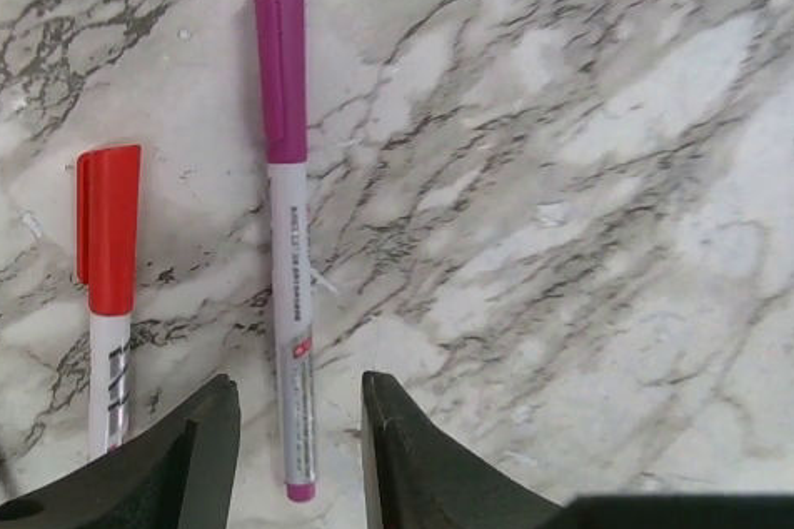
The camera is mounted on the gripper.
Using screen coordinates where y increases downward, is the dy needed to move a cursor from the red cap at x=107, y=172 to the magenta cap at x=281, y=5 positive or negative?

negative

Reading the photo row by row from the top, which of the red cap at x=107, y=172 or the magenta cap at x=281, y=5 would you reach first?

the magenta cap

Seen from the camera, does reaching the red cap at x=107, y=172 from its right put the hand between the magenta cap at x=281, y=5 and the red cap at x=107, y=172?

yes

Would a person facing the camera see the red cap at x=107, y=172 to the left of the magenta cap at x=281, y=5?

no

